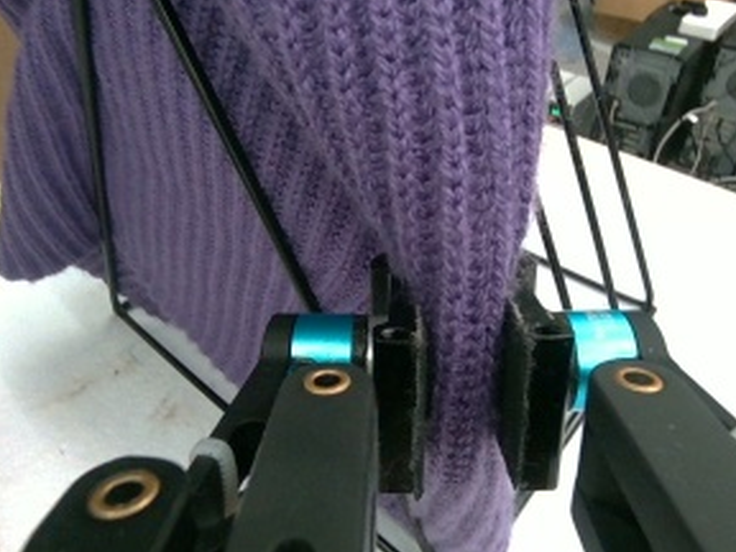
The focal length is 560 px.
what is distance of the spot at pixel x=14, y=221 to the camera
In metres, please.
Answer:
Somewhere near 0.201 m.
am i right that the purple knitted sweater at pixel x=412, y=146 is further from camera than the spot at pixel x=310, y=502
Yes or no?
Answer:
yes
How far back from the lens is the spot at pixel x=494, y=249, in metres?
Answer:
It's roughly 0.087 m from the lens.
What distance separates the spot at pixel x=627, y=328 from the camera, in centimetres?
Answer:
Its depth is about 8.3 cm.
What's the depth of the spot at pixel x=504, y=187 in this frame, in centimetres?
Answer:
8.5 cm, roughly.
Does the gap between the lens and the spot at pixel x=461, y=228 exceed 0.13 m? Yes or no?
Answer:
no
